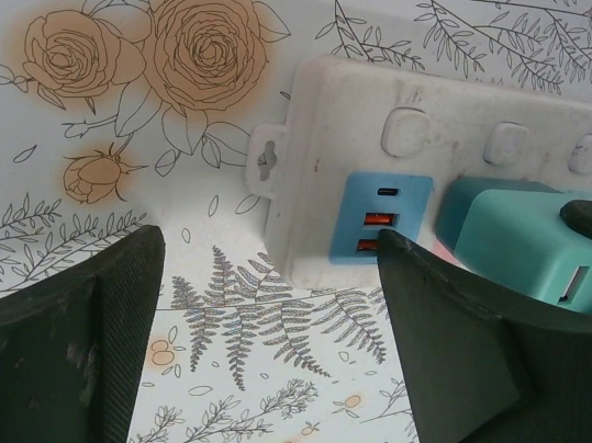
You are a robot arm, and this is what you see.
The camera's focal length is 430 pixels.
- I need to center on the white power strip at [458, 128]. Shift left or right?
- That's right.
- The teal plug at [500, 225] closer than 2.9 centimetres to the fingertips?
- nope
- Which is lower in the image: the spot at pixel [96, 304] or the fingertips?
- The spot at pixel [96, 304] is lower in the image.
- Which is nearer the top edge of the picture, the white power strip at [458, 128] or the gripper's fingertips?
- The white power strip at [458, 128] is nearer the top of the picture than the gripper's fingertips.
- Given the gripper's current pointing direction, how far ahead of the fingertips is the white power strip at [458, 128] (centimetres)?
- Something like 2.4 centimetres.
